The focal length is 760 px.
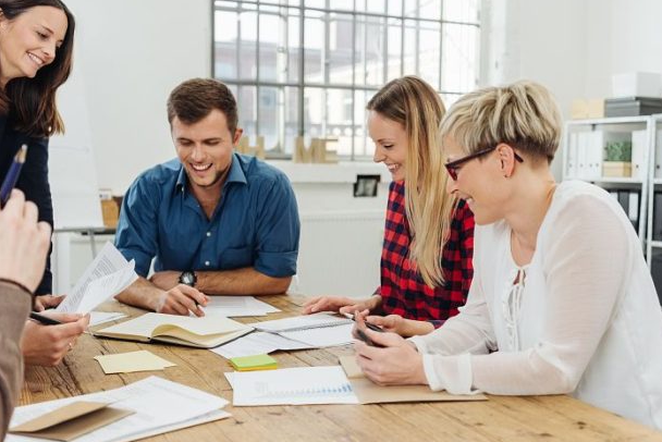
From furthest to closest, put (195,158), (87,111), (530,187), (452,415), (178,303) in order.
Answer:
(87,111) > (195,158) > (178,303) > (530,187) > (452,415)

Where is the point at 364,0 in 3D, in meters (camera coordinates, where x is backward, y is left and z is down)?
(-5.52, -0.24, -1.60)

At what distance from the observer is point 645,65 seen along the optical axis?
5.49 m

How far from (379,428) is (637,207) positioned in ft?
14.5

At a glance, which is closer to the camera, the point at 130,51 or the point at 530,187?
the point at 530,187

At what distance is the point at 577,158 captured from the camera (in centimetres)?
550

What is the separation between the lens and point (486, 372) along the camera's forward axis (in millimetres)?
1368

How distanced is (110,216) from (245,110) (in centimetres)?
130

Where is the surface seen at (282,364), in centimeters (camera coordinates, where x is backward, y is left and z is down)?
(-160, 10, 30)

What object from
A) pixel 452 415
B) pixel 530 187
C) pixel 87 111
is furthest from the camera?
pixel 87 111

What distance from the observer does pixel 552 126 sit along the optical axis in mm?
1542

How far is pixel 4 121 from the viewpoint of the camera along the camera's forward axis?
7.73ft

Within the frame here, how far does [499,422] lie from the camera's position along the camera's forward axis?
1217 mm

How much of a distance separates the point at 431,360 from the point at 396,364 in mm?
65

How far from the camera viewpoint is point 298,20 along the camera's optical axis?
208 inches

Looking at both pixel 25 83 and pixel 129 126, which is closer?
pixel 25 83

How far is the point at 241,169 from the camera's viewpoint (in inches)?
106

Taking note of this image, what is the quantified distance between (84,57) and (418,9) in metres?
2.58

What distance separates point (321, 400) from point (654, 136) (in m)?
4.33

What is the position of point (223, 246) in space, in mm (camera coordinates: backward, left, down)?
(-2601, 367, 88)

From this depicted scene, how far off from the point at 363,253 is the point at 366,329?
3.72m

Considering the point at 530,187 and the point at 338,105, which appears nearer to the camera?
the point at 530,187

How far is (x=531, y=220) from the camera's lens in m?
1.57
